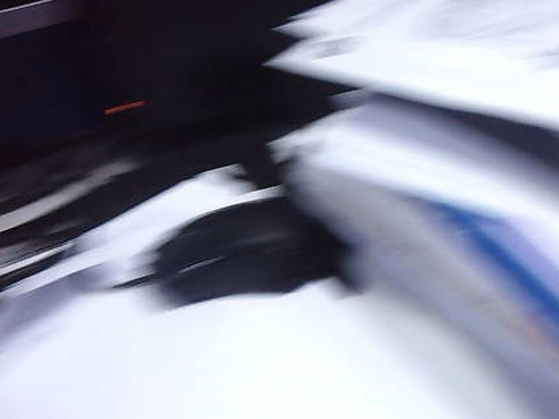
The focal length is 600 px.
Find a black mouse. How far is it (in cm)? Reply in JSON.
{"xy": [257, 246], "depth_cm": 34.2}
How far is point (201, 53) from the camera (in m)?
0.451
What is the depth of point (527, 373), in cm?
27.1
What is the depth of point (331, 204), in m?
0.359
